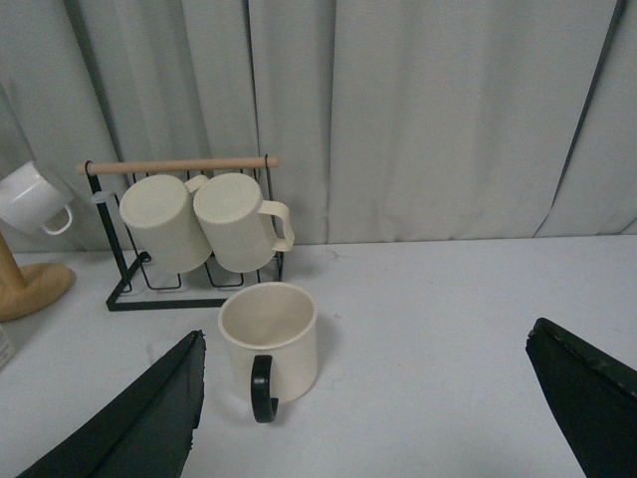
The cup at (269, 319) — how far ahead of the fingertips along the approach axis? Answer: Looks like 26.3 cm.
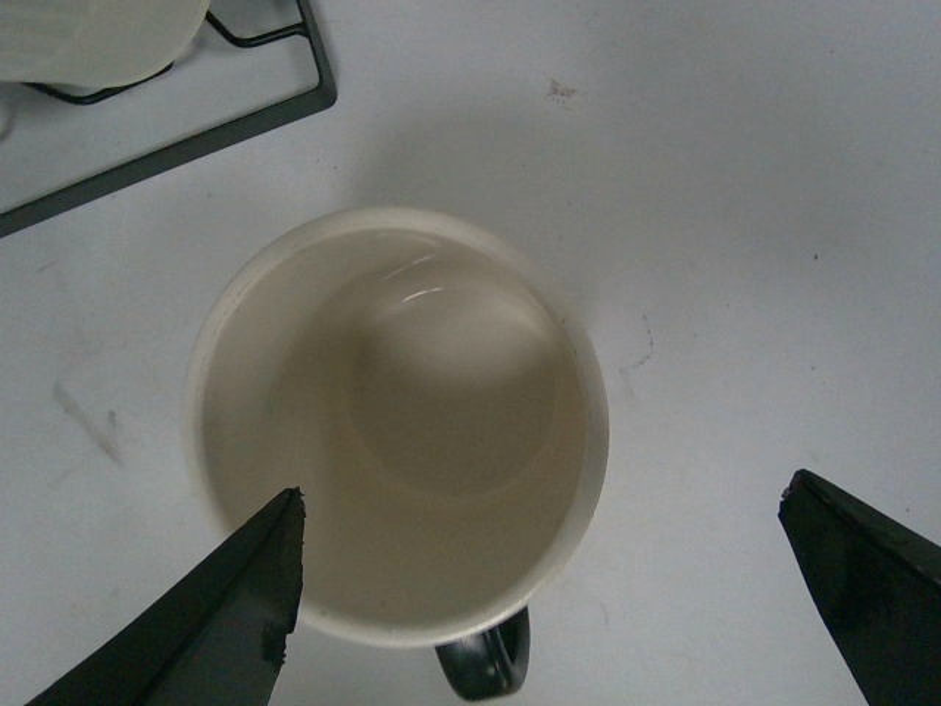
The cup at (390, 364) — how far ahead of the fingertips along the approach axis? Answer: Looks like 10.8 cm.
